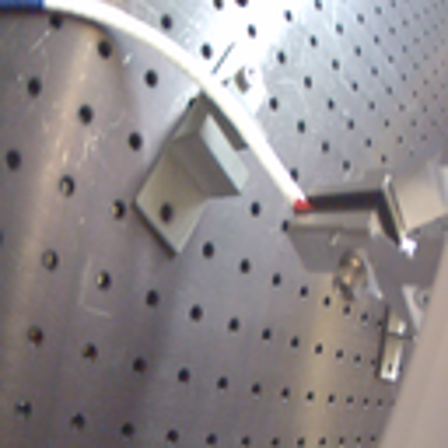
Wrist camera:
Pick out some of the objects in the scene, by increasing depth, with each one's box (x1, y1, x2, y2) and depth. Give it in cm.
1. metal angle bracket: [136, 98, 248, 252], 15.9 cm
2. small metal latch: [378, 308, 406, 382], 26.4 cm

